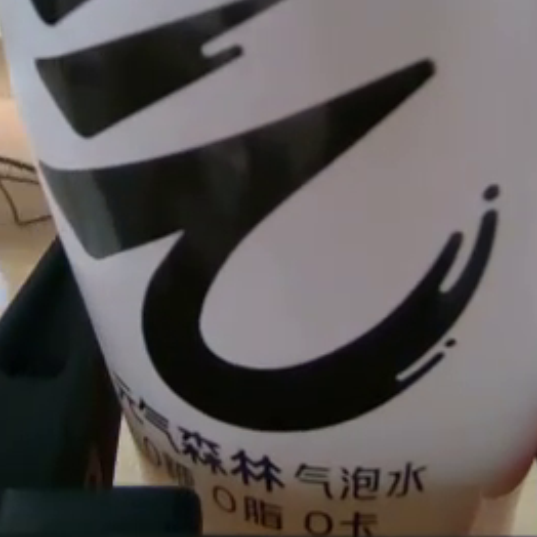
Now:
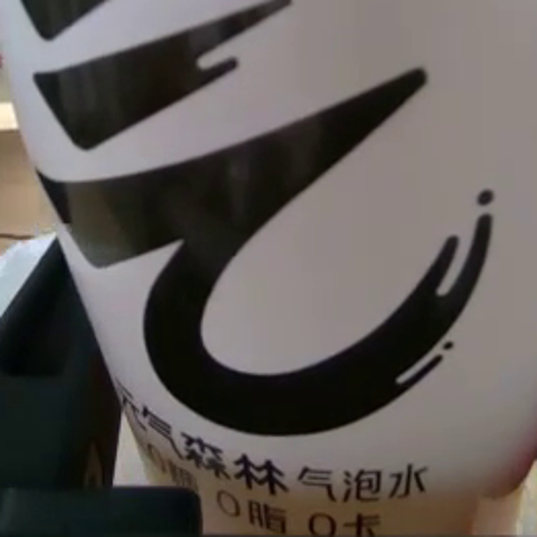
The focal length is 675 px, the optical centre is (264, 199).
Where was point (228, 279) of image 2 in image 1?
moved
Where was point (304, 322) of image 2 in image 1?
moved
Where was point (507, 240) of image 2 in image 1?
moved
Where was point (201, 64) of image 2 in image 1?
moved
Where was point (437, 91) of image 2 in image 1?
moved
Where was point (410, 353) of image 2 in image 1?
on the gripper
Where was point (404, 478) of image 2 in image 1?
on the gripper
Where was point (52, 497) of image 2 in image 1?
on the gripper
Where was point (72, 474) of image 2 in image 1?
on the gripper
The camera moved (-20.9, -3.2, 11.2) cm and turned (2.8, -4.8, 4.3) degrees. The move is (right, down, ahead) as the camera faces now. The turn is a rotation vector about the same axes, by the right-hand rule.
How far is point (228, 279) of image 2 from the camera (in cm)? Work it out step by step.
Match in image 1: it moved, so can't triangulate
Depth: about 6.4 cm
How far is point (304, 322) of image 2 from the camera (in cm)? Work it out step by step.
Match in image 1: it moved, so can't triangulate
Depth: about 6.5 cm
